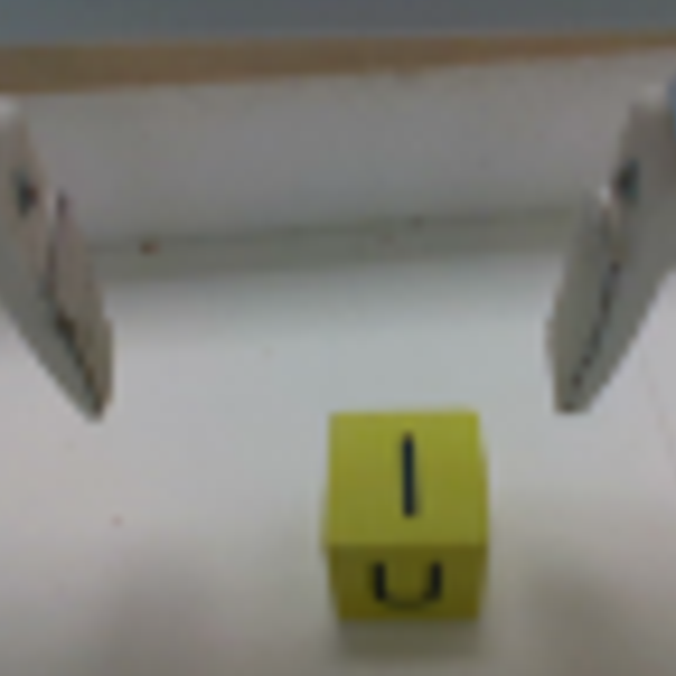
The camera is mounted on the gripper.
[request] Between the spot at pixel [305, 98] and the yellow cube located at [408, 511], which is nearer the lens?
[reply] The yellow cube located at [408, 511].
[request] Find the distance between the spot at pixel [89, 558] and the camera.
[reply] About 23.7 centimeters.
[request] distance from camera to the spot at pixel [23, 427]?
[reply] About 26.3 centimeters.
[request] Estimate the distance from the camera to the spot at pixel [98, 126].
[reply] About 28.0 centimeters.
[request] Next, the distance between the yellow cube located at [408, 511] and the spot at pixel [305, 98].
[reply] About 12.9 centimeters.
